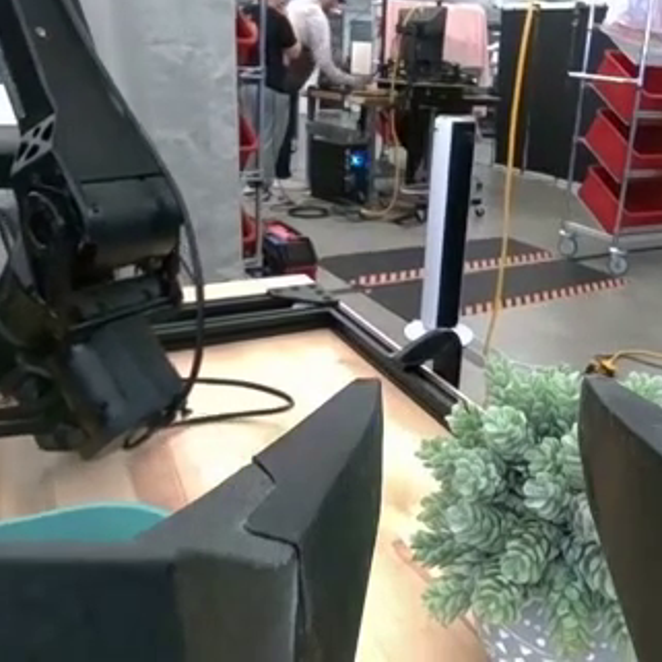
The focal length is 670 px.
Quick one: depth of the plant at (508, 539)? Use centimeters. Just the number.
26
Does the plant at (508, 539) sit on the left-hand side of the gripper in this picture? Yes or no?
No.
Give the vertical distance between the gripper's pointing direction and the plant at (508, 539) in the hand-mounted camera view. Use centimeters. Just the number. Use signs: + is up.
-13
